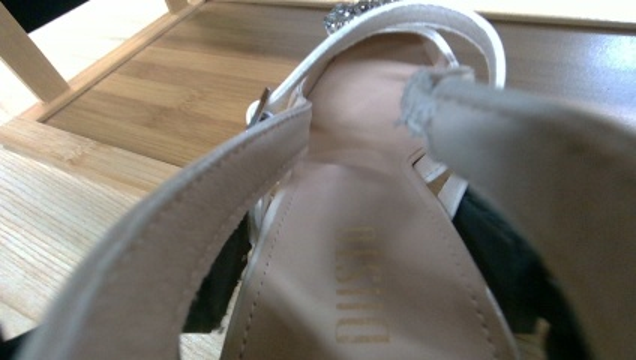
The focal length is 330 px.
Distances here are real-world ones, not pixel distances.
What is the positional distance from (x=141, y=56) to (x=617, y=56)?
0.32 metres

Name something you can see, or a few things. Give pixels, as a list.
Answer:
- insole (360, 254)

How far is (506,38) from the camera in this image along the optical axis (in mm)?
209

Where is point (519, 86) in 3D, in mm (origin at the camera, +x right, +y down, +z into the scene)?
(112, -52, 180)

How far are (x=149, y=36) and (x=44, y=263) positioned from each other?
20.2 centimetres

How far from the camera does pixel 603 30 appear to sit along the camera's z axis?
20.2 cm

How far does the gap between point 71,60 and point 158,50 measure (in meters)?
0.09

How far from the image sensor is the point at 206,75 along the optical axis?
227 millimetres

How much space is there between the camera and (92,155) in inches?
7.14

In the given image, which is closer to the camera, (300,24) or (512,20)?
(512,20)

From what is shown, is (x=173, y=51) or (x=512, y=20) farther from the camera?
(x=173, y=51)

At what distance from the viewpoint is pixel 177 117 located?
0.20 metres

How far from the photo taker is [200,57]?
0.24m

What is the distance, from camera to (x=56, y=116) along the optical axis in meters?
0.22

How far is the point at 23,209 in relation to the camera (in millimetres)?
174

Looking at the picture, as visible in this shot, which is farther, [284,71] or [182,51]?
[182,51]

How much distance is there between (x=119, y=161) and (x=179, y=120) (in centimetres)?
4.2

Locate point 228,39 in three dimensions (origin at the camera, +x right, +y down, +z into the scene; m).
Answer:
(-0.070, -0.111, 0.257)
